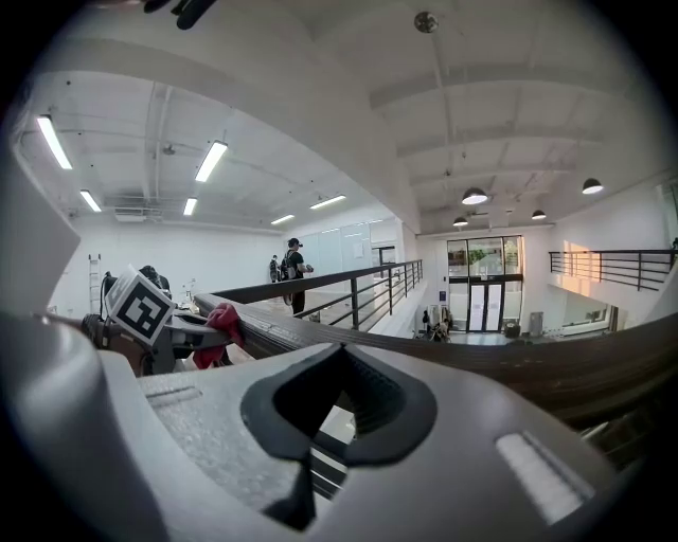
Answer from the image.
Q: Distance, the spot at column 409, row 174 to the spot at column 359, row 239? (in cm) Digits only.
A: 250
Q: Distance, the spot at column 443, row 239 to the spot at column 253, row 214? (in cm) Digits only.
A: 798
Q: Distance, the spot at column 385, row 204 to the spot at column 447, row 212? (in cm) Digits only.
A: 489
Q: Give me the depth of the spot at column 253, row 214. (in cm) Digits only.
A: 569
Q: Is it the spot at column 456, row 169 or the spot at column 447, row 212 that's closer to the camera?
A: spot at column 456, row 169
